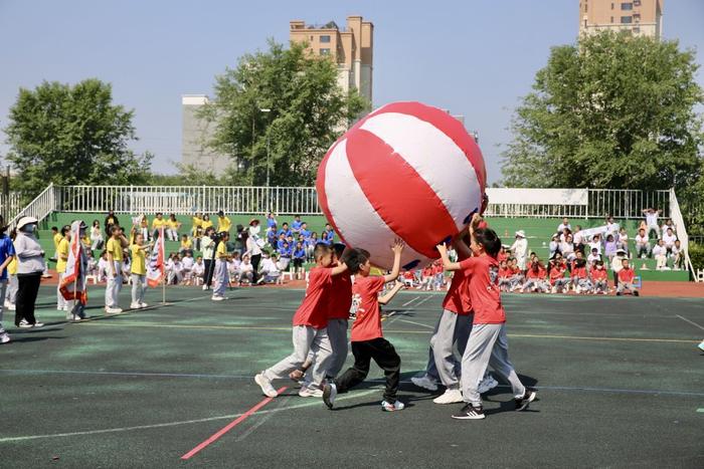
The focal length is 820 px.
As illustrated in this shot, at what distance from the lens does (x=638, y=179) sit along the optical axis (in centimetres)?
4006

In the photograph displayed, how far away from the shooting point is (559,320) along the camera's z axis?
51.5 feet

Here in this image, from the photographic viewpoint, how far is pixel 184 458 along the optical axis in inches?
236

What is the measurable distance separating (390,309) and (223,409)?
32.5ft

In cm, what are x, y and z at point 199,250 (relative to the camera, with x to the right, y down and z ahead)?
(-574, 61, 3105)

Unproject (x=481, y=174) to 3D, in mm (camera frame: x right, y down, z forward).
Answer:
(1173, -548, 7488)

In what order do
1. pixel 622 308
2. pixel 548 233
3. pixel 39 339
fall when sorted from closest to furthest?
1. pixel 39 339
2. pixel 622 308
3. pixel 548 233

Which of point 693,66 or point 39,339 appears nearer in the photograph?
point 39,339

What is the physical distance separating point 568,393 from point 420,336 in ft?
14.9

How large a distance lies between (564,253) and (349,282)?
2126 cm

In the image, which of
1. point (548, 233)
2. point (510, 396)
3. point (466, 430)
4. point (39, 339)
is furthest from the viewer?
point (548, 233)

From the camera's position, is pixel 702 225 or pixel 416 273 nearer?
pixel 416 273

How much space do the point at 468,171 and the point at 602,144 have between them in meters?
34.9

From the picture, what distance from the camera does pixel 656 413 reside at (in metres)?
7.62

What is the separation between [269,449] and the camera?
626 centimetres

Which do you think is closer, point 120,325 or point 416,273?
point 120,325

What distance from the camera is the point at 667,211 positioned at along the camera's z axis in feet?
112

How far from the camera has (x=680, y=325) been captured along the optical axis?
14859 mm

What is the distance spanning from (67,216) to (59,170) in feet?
53.4

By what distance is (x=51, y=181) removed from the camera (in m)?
51.7

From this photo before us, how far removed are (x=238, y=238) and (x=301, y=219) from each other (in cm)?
619

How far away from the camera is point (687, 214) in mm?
35594

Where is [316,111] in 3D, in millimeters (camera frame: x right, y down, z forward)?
(-2163, -7433, 49969)
